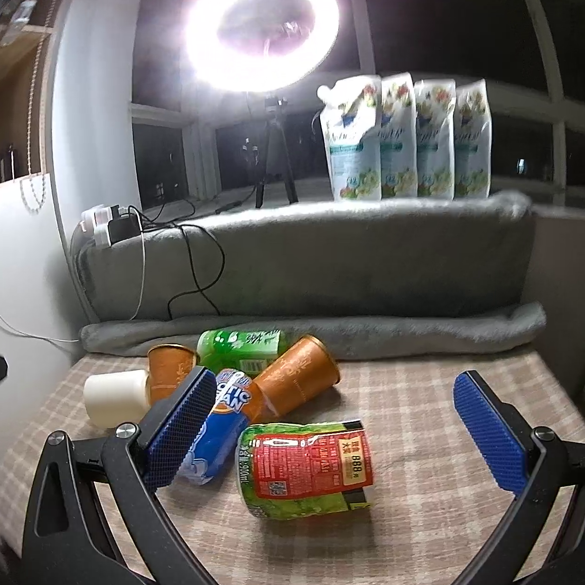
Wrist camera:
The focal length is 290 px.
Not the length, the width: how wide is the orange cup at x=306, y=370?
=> 58 mm
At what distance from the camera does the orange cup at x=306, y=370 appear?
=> It's about 303 mm away.
